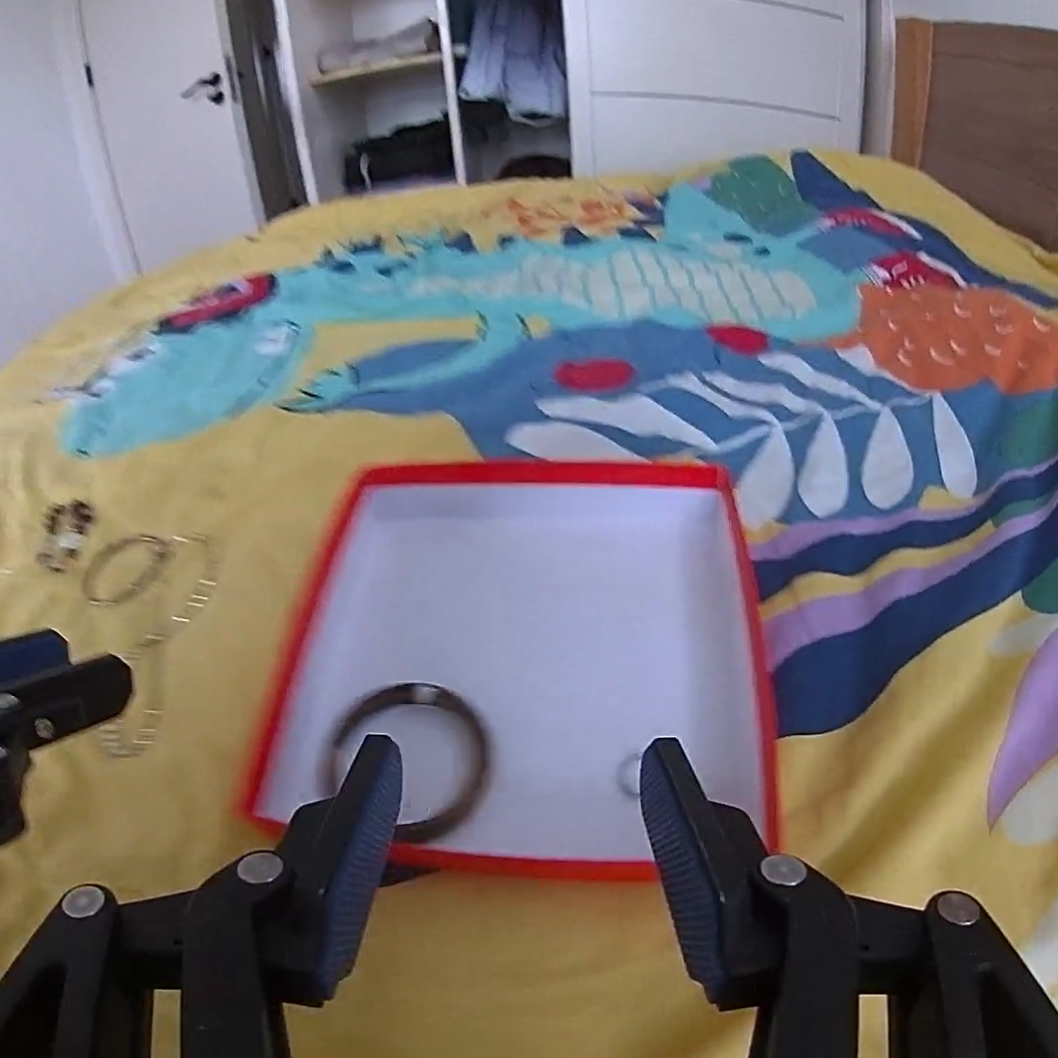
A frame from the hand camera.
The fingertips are 4.5 in off the bed.
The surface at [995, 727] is 0.6 in above the bed.
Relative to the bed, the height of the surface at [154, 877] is 0.0 in.
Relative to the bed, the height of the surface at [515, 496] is 0.7 in.
